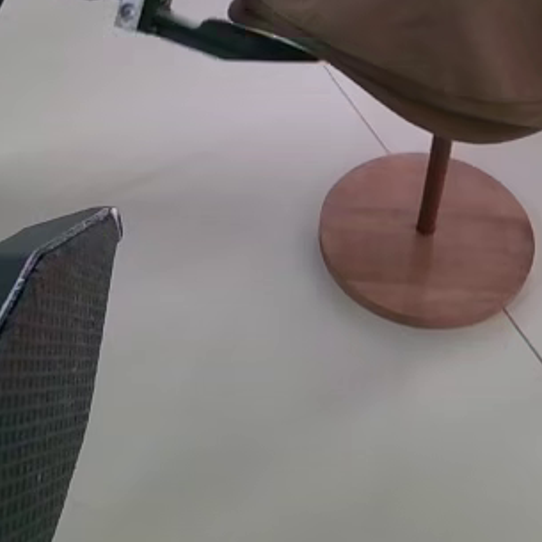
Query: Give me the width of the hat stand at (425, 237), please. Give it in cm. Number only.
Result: 13.2
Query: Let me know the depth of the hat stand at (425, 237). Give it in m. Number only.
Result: 0.443
